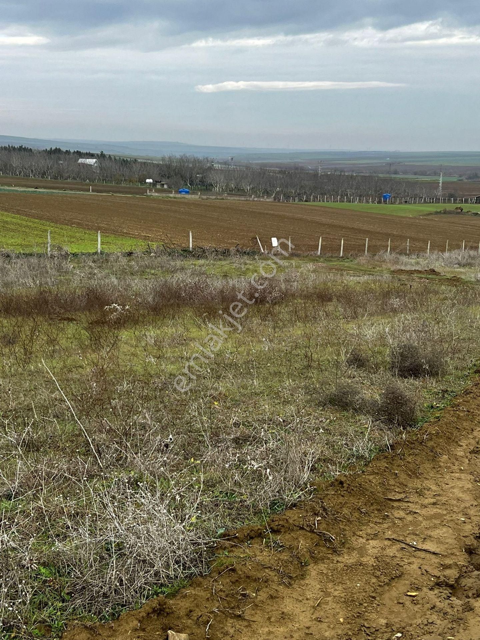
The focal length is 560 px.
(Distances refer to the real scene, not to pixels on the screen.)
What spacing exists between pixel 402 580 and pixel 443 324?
9298mm

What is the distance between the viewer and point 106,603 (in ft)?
13.9

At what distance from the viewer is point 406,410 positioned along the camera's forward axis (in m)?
7.69

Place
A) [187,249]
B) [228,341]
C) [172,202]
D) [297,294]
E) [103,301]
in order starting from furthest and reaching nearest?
[172,202] → [187,249] → [297,294] → [103,301] → [228,341]

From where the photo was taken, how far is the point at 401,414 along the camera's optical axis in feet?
25.2

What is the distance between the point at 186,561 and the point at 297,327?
340 inches

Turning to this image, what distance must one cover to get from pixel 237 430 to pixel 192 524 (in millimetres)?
2025

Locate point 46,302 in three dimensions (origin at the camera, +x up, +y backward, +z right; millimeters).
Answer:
(423, -13328, -4586)

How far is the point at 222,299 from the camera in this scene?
589 inches

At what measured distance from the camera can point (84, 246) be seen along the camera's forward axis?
30281 millimetres

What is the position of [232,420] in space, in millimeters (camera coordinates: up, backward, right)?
(-1286, -7184, -92)

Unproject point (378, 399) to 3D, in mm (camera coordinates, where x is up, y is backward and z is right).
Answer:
(-1177, -8344, 2054)

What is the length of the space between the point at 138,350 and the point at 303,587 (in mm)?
6791

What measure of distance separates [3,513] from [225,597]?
1.99 m

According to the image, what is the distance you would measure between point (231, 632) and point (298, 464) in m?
2.09

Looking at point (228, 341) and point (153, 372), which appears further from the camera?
point (228, 341)

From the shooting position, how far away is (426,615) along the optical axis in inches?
162

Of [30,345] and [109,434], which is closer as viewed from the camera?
[109,434]

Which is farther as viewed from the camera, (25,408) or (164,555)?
(25,408)

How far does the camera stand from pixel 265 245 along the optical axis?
126 ft

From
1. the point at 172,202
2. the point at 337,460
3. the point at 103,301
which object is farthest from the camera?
the point at 172,202

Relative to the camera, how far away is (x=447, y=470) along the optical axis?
639cm

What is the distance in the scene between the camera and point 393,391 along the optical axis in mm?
7762
